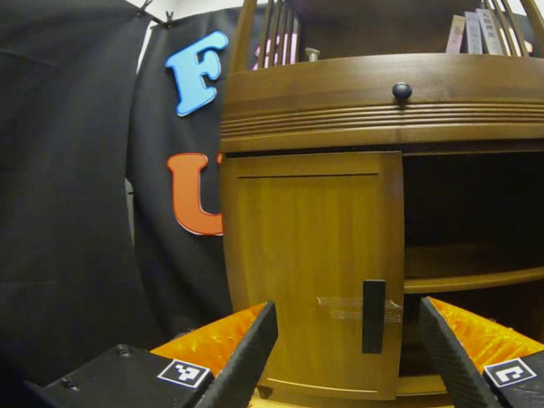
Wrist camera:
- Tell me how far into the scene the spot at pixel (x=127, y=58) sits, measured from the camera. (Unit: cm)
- ~86.1cm.
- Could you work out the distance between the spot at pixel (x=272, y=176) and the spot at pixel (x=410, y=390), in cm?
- ~48.7cm.
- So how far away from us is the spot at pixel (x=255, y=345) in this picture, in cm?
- ~11.7cm.
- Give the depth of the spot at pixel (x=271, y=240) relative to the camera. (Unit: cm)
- ~41.1cm.
